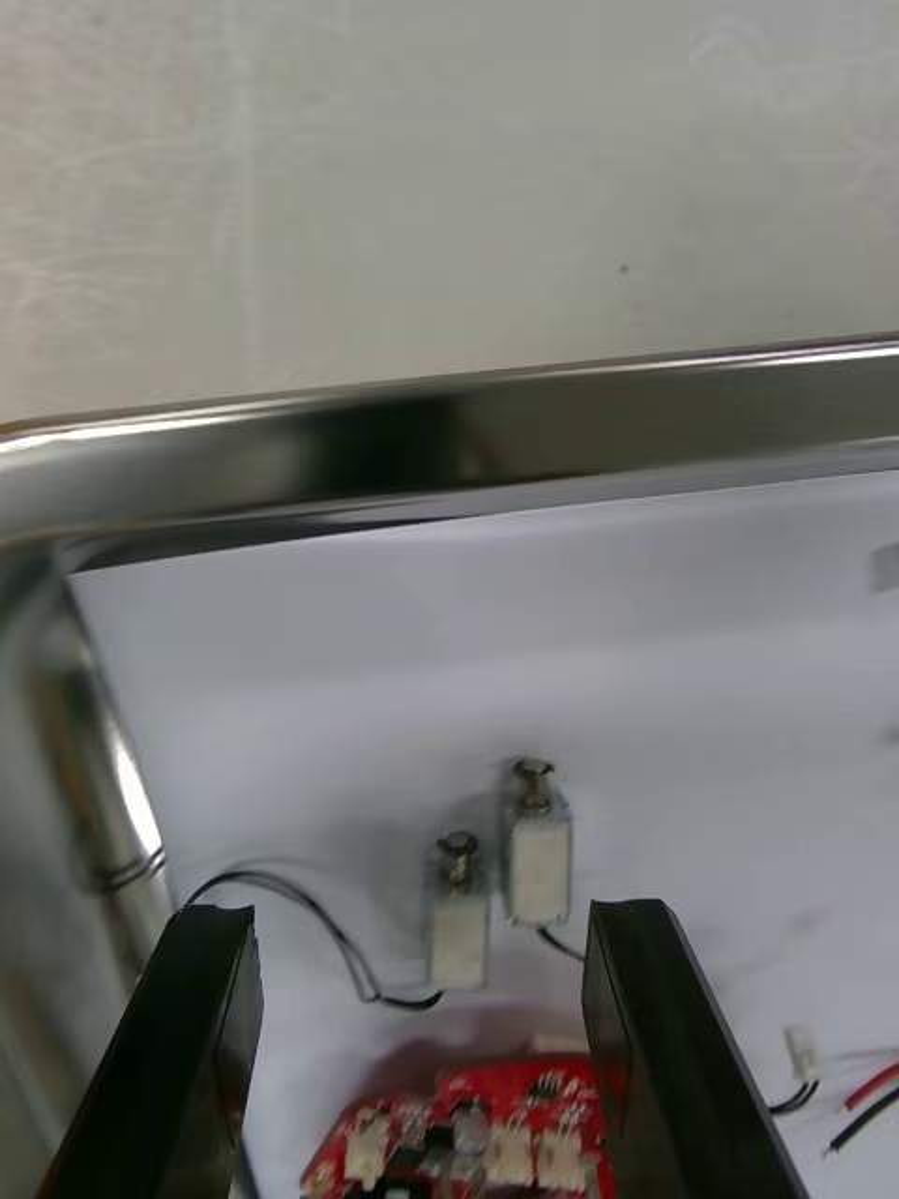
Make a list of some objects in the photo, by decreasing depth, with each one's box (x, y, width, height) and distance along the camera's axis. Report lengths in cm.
white wire connector: [783, 1025, 37, 60], 16.1 cm
red circuit board: [302, 1055, 312, 144], 14.2 cm
small metal solenoid: [425, 830, 64, 161], 12.8 cm
small metal solenoid: [500, 757, 73, 170], 12.4 cm

